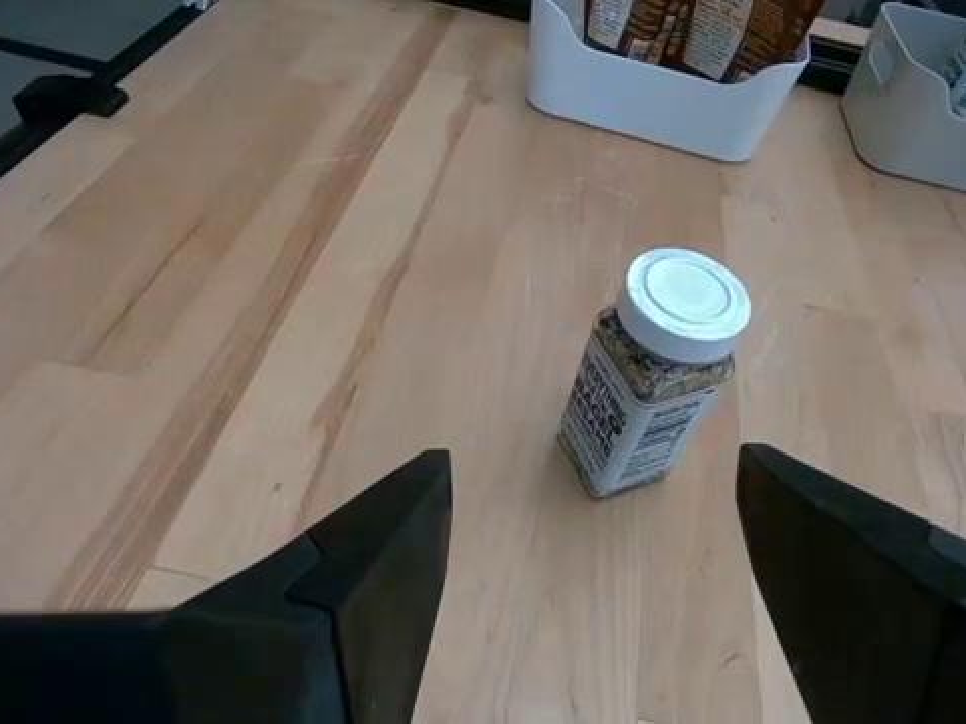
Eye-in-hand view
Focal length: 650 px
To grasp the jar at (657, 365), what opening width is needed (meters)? 0.052
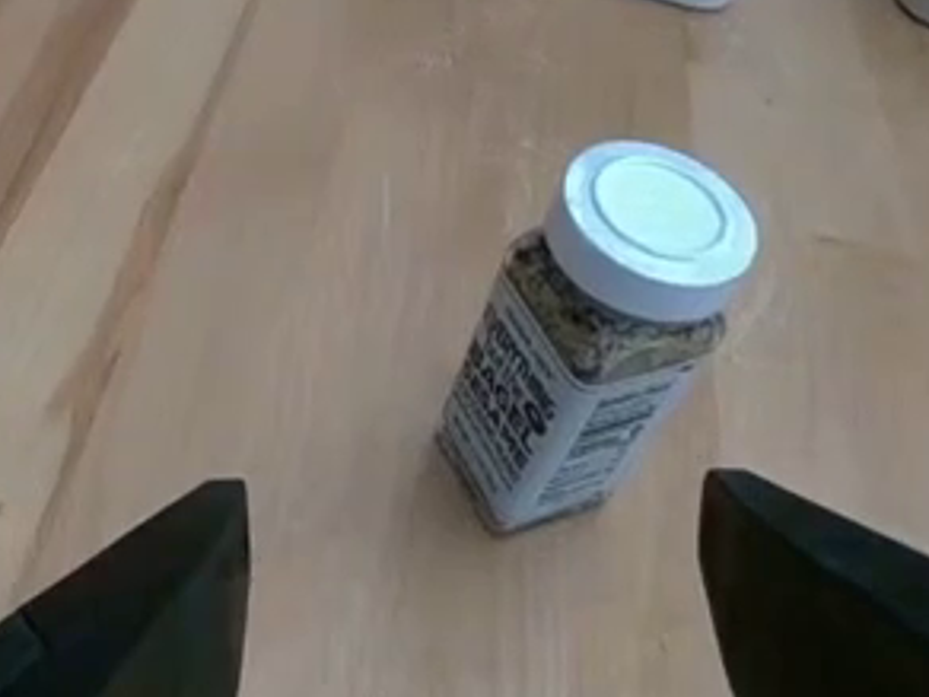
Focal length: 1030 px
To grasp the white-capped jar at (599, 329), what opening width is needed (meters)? 0.052
